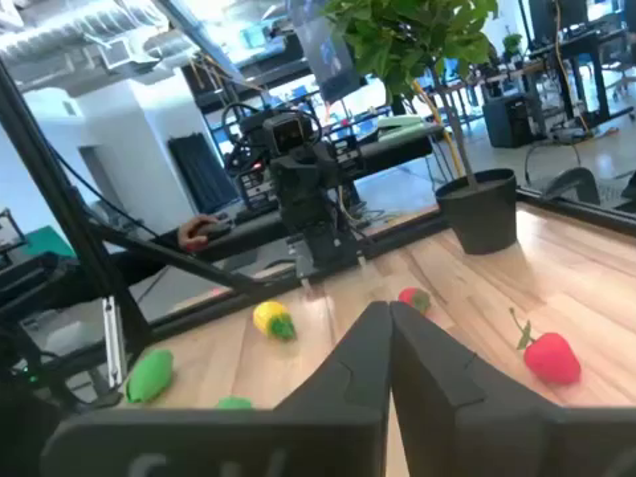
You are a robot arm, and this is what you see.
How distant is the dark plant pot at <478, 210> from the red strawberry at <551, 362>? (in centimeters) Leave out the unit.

28.2

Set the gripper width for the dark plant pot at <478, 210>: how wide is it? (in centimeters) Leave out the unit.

9.2

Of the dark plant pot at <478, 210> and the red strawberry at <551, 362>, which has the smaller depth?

red strawberry

